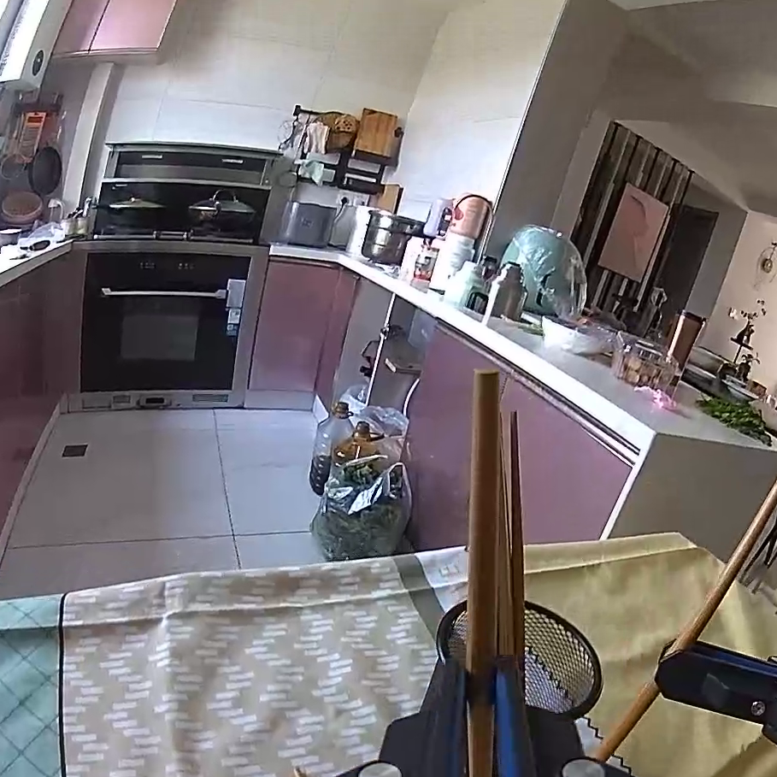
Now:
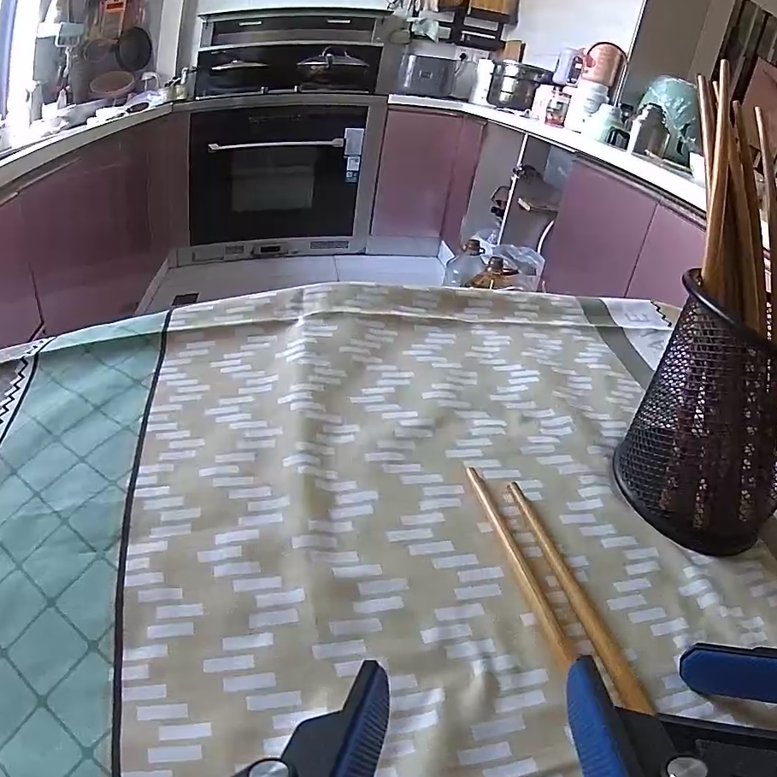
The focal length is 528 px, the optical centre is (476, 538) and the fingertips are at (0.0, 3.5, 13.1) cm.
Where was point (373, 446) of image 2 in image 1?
[226, 752]
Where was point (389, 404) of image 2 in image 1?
[235, 709]
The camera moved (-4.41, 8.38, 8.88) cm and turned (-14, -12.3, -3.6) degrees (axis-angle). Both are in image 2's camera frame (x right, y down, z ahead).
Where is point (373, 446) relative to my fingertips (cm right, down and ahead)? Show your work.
In image 1: (226, 752)
Lens distortion: too large to triangulate
Depth ≈ 21.5 cm
Right of the camera = (x - centre x) · depth / focal length = (373 - 476) · 21.5 / 528 = -4.2 cm
Down from the camera = (y - centre y) · depth / focal length = (446 - 538) · 21.5 / 528 = -3.7 cm
Offset = (right, down, depth) - fingertips = (-4.2, -3.7, 21.5) - (0.0, 3.5, 13.1) = (-4.2, -7.2, 8.4) cm
Would the fingertips close on that exact spot? no
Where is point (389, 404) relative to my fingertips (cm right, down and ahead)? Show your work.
In image 1: (235, 709)
Lens distortion: too large to triangulate
Depth ≈ 23.7 cm
Right of the camera ≈ -4.0 cm
Down from the camera ≈ -6.2 cm
Offset = (right, down, depth) - fingertips = (-4.0, -6.2, 23.7) - (0.0, 3.5, 13.1) = (-4.0, -9.7, 10.6) cm
Would the fingertips close on that exact spot? no
